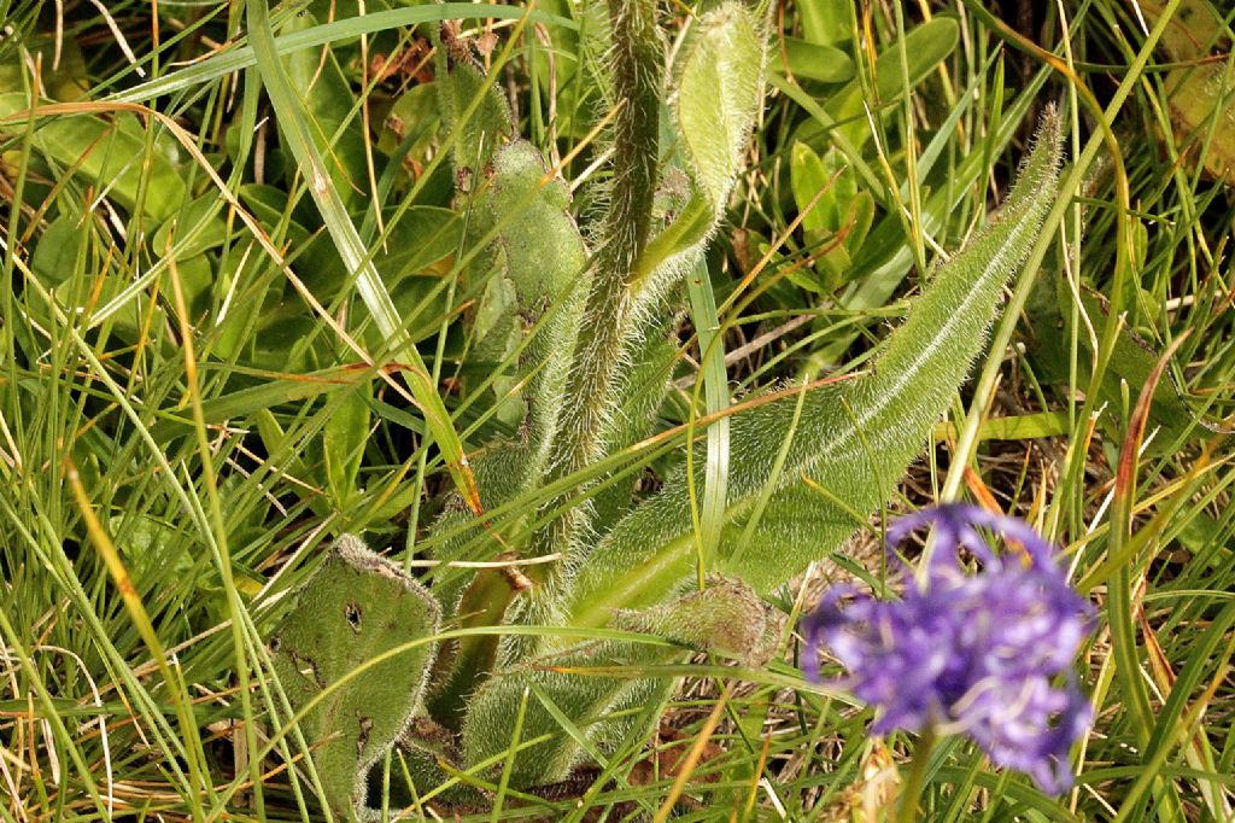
What gripper opening do I need for the purple flower located at (969, 646)? Roughly is fine. Spell it out. Twenty-five millimetres
Let me know the depth of the purple flower located at (969, 646). Roughly is fine. Spell it out. One hundred sixty-eight millimetres
